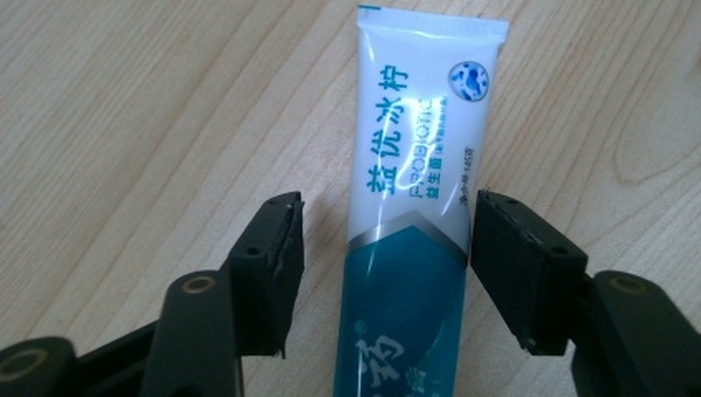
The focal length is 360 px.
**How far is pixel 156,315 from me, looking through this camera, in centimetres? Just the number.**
12.5

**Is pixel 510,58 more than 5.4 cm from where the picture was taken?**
yep

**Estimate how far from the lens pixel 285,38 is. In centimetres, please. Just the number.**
12.3

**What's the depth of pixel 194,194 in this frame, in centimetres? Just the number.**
12.5

